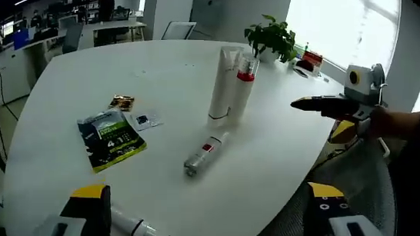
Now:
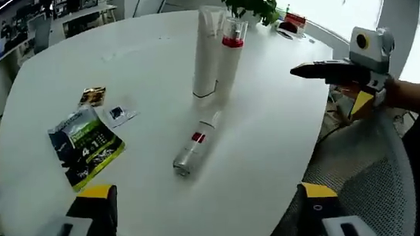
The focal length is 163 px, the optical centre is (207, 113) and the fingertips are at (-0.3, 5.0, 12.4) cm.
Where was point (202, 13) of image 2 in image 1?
[223, 50]
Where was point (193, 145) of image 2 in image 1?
[204, 153]
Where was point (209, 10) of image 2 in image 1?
[228, 49]
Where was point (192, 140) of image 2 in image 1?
[203, 149]
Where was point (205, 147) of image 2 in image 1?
[213, 157]
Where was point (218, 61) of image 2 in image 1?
[232, 91]
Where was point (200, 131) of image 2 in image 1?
[210, 144]
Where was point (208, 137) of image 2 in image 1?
[215, 149]
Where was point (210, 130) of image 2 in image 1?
[218, 144]
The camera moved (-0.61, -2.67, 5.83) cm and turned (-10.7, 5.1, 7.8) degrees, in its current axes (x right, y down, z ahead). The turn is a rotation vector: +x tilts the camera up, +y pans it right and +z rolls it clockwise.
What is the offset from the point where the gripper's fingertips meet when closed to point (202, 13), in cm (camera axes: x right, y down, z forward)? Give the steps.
In image 1: (223, 50)
Lens distortion: too large to triangulate
Depth ≈ 18.6 cm
Right of the camera ≈ -0.6 cm
Down from the camera ≈ -13.2 cm
Offset = (right, down, depth) - fingertips = (-0.6, -13.2, 18.6) - (-0.3, 5.0, 12.4) = (-0.3, -18.2, 6.2) cm
Between the fingers? no
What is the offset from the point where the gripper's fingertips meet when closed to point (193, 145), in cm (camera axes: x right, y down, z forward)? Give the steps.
In image 1: (204, 153)
Lens distortion: small
Corrected for the turn = (204, 153) rotated by (10.7, -5.1, -7.8) degrees = (193, 123)
Shift in y = 123 - 145 = -22 px
Pixels from centre = 123 - 113 = 10 px
Depth = (focal length · move down - pixels from centre · move ahead) / shift = (163 · (-2.67) - 10 · 5.83) / (-22) = (-435.21 - 58.3) / (-22) = -493.51 / (-22) = 22.4 cm
Right of the camera = (x - centre x) · depth / focal length = (193 - 207) · 22.4 / 163 = -1.9 cm
Down from the camera = (y - centre y) · depth / focal length = (145 - 113) · 22.4 / 163 = 4.4 cm
Offset = (right, down, depth) - fingertips = (-1.9, 4.4, 22.4) - (-0.3, 5.0, 12.4) = (-1.6, -0.6, 10.0) cm
Between the fingers? no
